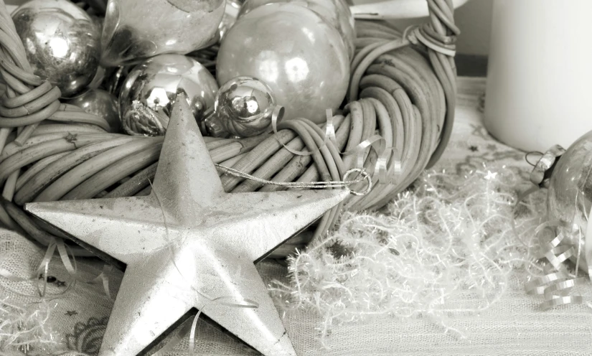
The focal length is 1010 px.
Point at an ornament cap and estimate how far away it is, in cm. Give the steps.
Pixel: (546, 166)
Edge pixels: (536, 184), (558, 145)
Apparent size = sqrt((558 - 536)^2 + (184 - 145)^2) = 45 px
Real size: about 2.6 cm
Distance = focal length * real size / apparent size = 1010 * 2.6 / 45 = 58.4 cm
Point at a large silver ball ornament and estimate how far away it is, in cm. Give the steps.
Pixel: (163, 92)
Edge pixels: (120, 113), (208, 71)
Apparent size = sqrt((208 - 120)^2 + (113 - 71)^2) = 98 px
Real size: about 5.4 cm
Distance = focal length * real size / apparent size = 1010 * 5.4 / 98 = 55.7 cm
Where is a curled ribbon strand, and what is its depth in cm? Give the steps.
Pixel: (356, 151)
Edge pixels: (272, 120), (401, 168)
Apparent size = sqrt((401 - 272)^2 + (168 - 120)^2) = 138 px
Real size: about 7.3 cm
Distance = focal length * real size / apparent size = 1010 * 7.3 / 138 = 53.4 cm
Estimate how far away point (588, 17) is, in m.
0.593
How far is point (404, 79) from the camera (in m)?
0.591
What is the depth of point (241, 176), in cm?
51.3
